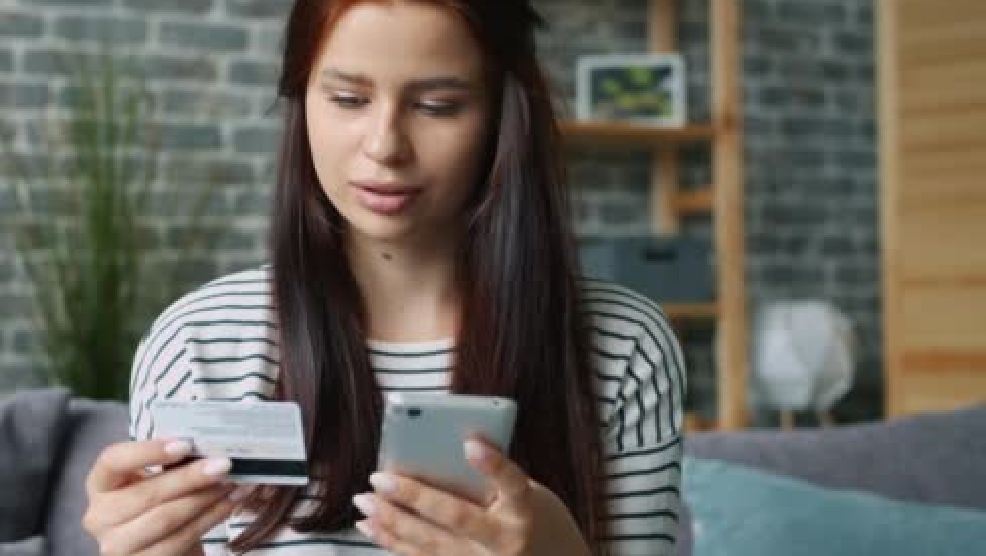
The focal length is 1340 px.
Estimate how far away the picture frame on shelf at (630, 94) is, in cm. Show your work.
Edges: (575, 90), (687, 90)
Actual size ≈ 30.8 cm
Size in the image = 687 - 575 = 112 px
Depth = focal length * actual size / size in the image = 1340 * 30.8 / 112 = 368.5 cm
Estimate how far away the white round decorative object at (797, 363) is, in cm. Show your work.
Edges: (791, 299), (791, 427)
Actual size ≈ 34.8 cm
Size in the image = 427 - 299 = 128 px
Depth = focal length * actual size / size in the image = 1340 * 34.8 / 128 = 364.3 cm
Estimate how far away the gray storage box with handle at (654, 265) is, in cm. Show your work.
Edges: (581, 267), (713, 267)
Actual size ≈ 34.9 cm
Size in the image = 713 - 581 = 132 px
Depth = focal length * actual size / size in the image = 1340 * 34.9 / 132 = 354.3 cm
